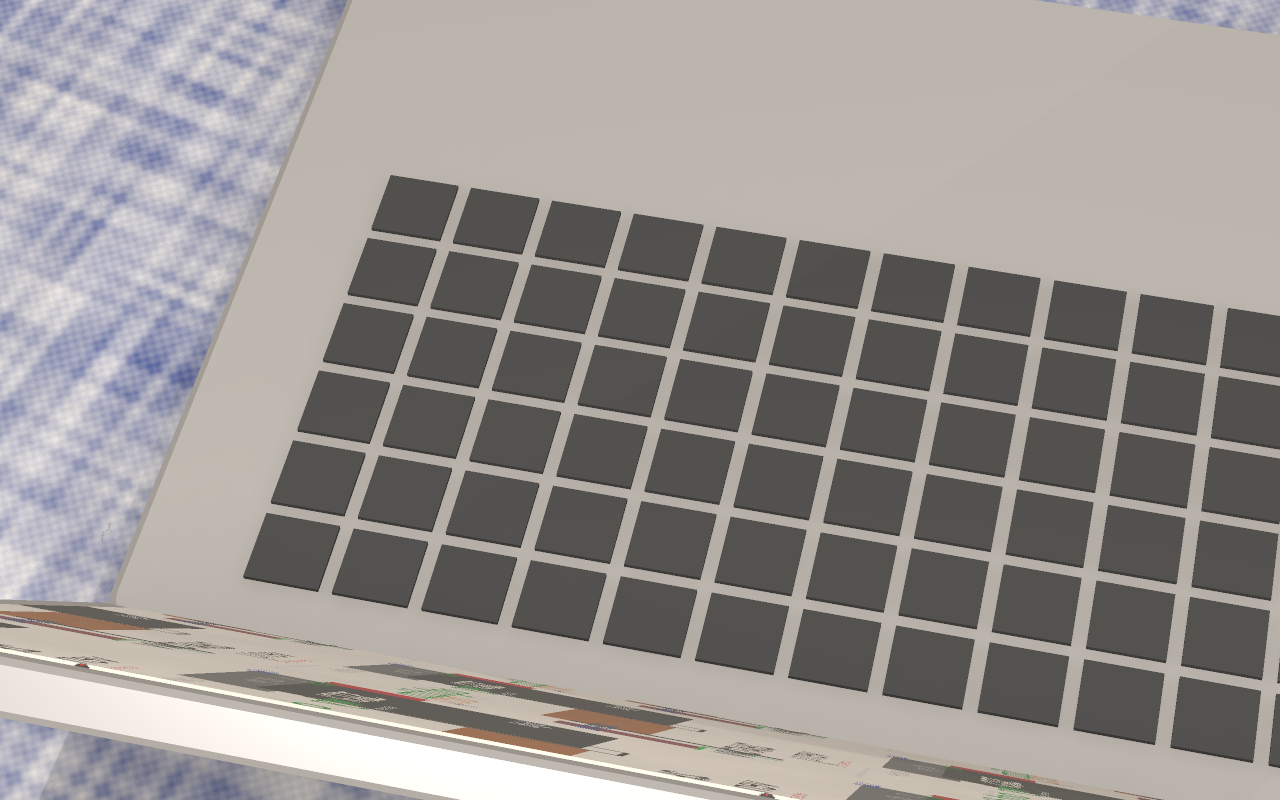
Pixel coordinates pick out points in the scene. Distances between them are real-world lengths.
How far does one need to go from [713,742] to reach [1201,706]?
13.6 centimetres

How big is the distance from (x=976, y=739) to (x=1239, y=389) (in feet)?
0.34

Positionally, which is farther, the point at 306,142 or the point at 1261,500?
the point at 306,142

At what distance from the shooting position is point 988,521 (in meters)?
0.57

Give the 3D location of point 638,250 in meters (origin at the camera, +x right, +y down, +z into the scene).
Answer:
(0.000, -0.033, 0.620)

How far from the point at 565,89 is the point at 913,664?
0.17 metres

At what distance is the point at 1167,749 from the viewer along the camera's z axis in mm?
543

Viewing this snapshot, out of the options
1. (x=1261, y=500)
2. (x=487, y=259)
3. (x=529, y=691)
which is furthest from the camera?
(x=487, y=259)

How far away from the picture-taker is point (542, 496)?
58.2cm

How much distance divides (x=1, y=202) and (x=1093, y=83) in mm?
256

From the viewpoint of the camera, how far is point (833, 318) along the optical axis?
60.7cm

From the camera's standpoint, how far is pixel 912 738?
546mm

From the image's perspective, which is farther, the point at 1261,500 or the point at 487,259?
the point at 487,259

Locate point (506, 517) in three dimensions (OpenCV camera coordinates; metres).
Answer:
(-0.028, 0.024, 0.578)

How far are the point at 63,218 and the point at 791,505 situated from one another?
0.19 meters

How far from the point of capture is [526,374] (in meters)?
0.60

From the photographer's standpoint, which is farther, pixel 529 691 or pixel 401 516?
pixel 401 516

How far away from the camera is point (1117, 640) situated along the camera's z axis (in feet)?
1.83

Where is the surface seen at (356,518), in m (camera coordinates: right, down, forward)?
(-0.059, 0.025, 0.580)

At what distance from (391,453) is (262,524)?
3.2cm

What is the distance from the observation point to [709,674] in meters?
0.56

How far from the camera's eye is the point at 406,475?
0.58 meters

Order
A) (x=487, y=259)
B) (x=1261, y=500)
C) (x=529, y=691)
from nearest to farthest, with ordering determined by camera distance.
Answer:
(x=529, y=691) → (x=1261, y=500) → (x=487, y=259)
